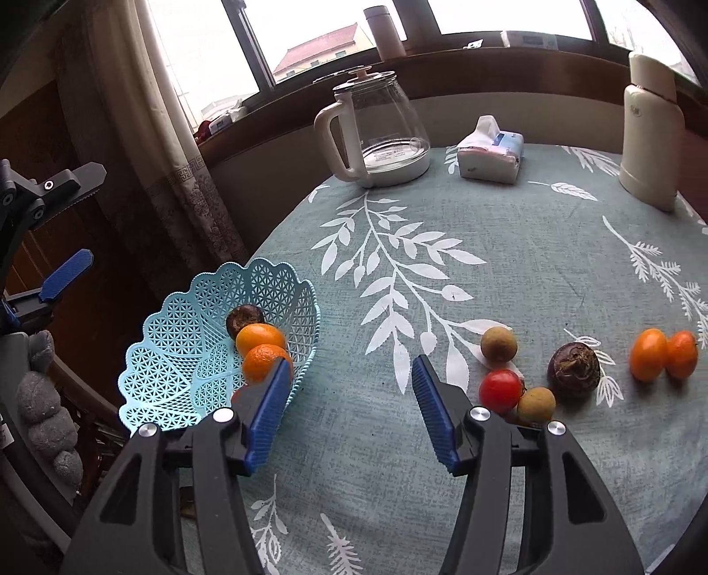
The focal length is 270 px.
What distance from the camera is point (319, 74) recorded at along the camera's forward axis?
633mm

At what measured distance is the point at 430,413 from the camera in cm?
9.0

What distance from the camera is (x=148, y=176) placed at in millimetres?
778

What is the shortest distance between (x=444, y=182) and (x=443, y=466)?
379mm

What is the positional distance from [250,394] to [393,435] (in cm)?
11.5

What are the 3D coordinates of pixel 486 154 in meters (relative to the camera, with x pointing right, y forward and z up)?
(0.196, 0.325, 0.200)

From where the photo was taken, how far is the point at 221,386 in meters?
0.229

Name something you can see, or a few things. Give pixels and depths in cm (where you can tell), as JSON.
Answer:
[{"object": "dark purple bulb-like fruit", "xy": [573, 367], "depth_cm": 12.9}, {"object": "table", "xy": [531, 274], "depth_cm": 21.6}, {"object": "glass kettle", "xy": [376, 128]}, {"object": "pale blue lattice basket", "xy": [177, 375], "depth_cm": 23.8}, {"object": "red tomato", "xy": [500, 390], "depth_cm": 14.4}]

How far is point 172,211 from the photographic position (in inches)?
34.94

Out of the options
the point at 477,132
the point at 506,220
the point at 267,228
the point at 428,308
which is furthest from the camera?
the point at 267,228

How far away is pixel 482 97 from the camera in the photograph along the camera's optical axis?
0.456 meters

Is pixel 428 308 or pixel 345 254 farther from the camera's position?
pixel 345 254

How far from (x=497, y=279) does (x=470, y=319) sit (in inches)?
2.10

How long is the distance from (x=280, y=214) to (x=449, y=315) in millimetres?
839

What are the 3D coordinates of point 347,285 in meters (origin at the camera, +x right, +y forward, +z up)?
(-0.004, 0.286, 0.007)

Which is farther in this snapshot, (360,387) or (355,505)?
(360,387)

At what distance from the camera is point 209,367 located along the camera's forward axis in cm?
24.8

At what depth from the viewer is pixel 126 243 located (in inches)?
42.50
